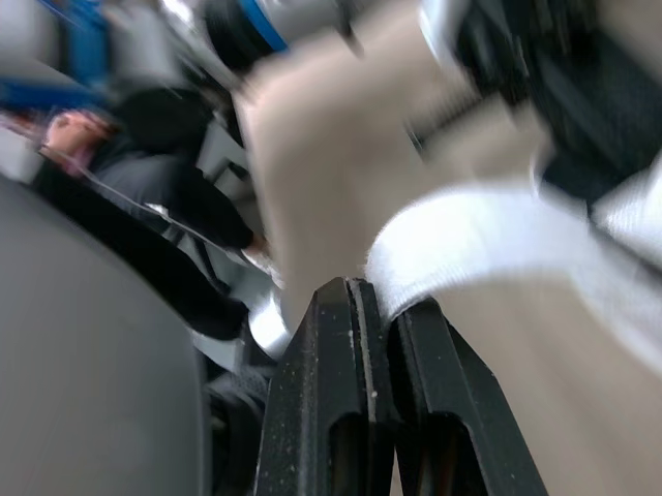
How much further away from here is the spot at 453,20 than the spot at 410,419? Answer: 100 mm
Find out if the spot at 335,318 is farther than 30 mm from the camera Answer: yes
How far do you reckon the spot at 410,419 is from the spot at 282,106? Answer: 321 mm
How far into the scene is the spot at 579,171, counting from the camera? Answer: 145 mm
Give me the range from the camera to the spot at 458,245. Answer: 75 mm
What's the range from the camera to the spot at 282,106? Answer: 341 mm
